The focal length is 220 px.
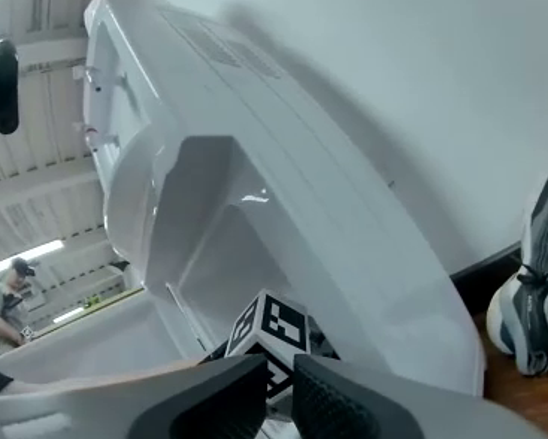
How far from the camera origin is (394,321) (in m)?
0.149

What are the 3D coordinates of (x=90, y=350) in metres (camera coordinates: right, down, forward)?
(-0.271, 0.180, 0.246)

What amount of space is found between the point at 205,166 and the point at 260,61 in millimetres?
278

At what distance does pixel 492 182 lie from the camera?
11.67 inches

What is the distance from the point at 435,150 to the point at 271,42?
0.458m

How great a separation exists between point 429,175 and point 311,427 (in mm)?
439

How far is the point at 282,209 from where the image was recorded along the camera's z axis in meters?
0.151

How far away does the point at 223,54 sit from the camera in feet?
0.909

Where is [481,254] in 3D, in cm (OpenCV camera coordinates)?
(39.1, 5.6, 33.0)

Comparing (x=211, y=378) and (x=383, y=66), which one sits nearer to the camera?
(x=211, y=378)

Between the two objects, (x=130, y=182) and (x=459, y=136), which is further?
(x=459, y=136)

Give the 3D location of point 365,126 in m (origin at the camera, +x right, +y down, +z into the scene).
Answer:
(0.181, -0.192, 0.428)

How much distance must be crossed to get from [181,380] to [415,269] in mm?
244

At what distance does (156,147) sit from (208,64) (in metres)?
0.134

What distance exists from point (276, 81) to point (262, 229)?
256mm

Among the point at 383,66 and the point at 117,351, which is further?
the point at 383,66

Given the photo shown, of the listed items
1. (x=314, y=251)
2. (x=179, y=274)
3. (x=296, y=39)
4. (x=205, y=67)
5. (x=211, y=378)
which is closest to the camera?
(x=211, y=378)

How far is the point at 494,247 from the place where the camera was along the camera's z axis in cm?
31.0

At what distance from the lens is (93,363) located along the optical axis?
0.783 feet

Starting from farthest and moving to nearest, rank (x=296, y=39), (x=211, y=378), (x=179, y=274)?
(x=296, y=39) > (x=179, y=274) > (x=211, y=378)

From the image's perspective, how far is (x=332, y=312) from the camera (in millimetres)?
141

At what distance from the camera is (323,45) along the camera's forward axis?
0.427 m

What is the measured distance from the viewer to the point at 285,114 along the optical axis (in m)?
0.249
